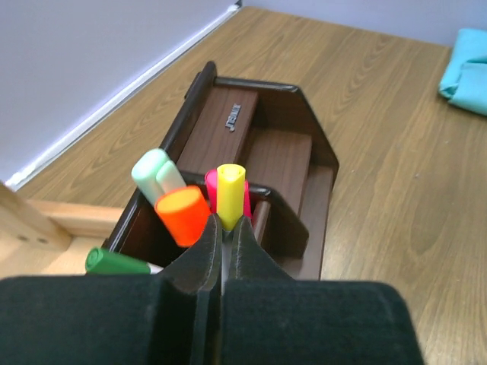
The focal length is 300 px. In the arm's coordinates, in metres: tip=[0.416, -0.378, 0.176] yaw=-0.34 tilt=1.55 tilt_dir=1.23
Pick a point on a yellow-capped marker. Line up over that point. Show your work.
Yellow-capped marker: at (230, 190)
Going straight down, the gripper lands at: (232, 223)
Offset right in the image: about 0.003 m
Offset up in the image: about 0.000 m
Image right, in the arm's axes = (cos(yaw), sin(yaw)) = (cos(-0.34), sin(-0.34)) = (0.943, -0.333)
Image up, in the arm's axes = (-sin(yaw), cos(yaw)) = (0.333, 0.943)
Move = offset right * image right + offset up * image up = 0.003 * (0.943, -0.333) + 0.000 * (0.333, 0.943) = (0.003, -0.001) m
Target = tip + move = (0.416, -0.378) + (0.003, -0.001) = (0.419, -0.379) m
Distance to move = sqrt(0.003^2 + (-0.001)^2) = 0.003 m
Lined up before the move (within 0.02 m)? 0.003 < 0.02, so yes
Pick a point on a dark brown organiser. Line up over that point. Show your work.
Dark brown organiser: at (278, 140)
Going straight down, the gripper lands at: (232, 223)
Offset right in the image: about 0.029 m
Offset up in the image: about 0.118 m
Image right, in the arm's axes = (cos(yaw), sin(yaw)) = (cos(-0.34), sin(-0.34)) = (0.943, -0.333)
Image up, in the arm's axes = (-sin(yaw), cos(yaw)) = (0.333, 0.943)
Move = offset right * image right + offset up * image up = 0.029 * (0.943, -0.333) + 0.118 * (0.333, 0.943) = (0.067, 0.102) m
Target = tip + move = (0.416, -0.378) + (0.067, 0.102) = (0.483, -0.276) m
Distance to move = sqrt(0.067^2 + 0.102^2) = 0.122 m
Lined up before the move (within 0.02 m)? 0.122 >= 0.02, so no
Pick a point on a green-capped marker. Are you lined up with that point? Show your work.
Green-capped marker: at (102, 261)
Going straight down, the gripper lands at: (232, 223)
Offset right in the image: about -0.061 m
Offset up in the image: about -0.019 m
Image right, in the arm's axes = (cos(yaw), sin(yaw)) = (cos(-0.34), sin(-0.34)) = (0.943, -0.333)
Image up, in the arm's axes = (-sin(yaw), cos(yaw)) = (0.333, 0.943)
Move = offset right * image right + offset up * image up = -0.061 * (0.943, -0.333) + (-0.019) * (0.333, 0.943) = (-0.064, 0.002) m
Target = tip + move = (0.416, -0.378) + (-0.064, 0.002) = (0.352, -0.376) m
Distance to move = sqrt((-0.064)^2 + 0.002^2) = 0.064 m
Lined up (within 0.02 m)? 0.064 >= 0.02, so no
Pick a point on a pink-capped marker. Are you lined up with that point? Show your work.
Pink-capped marker: at (210, 188)
Going straight down, the gripper lands at: (232, 223)
Offset right in the image: about -0.012 m
Offset up in the image: about 0.023 m
Image right, in the arm's axes = (cos(yaw), sin(yaw)) = (cos(-0.34), sin(-0.34)) = (0.943, -0.333)
Image up, in the arm's axes = (-sin(yaw), cos(yaw)) = (0.333, 0.943)
Move = offset right * image right + offset up * image up = -0.012 * (0.943, -0.333) + 0.023 * (0.333, 0.943) = (-0.004, 0.026) m
Target = tip + move = (0.416, -0.378) + (-0.004, 0.026) = (0.412, -0.352) m
Distance to move = sqrt((-0.004)^2 + 0.026^2) = 0.026 m
Lined up (within 0.02 m)? 0.026 >= 0.02, so no
